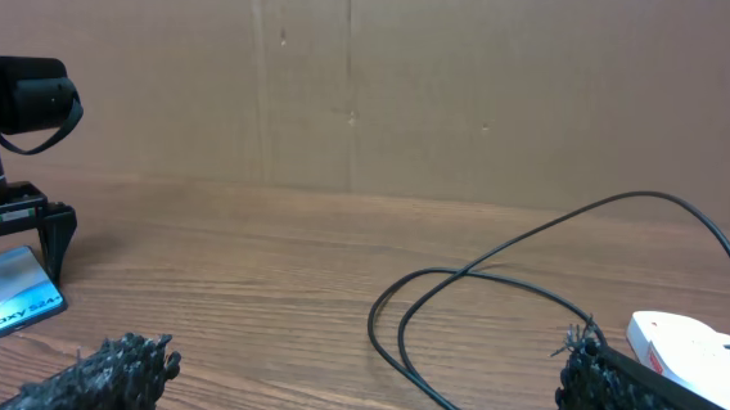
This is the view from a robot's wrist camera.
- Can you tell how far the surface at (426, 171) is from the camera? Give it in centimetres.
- 62.8 centimetres
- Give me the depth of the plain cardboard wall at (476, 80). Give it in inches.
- 22.2 inches
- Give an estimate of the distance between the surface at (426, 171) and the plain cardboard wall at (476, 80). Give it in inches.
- 5.8 inches
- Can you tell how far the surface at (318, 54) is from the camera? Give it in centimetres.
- 60.0 centimetres
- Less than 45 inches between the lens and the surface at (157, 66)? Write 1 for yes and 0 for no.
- 1
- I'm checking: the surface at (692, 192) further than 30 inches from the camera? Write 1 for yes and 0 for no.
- 0
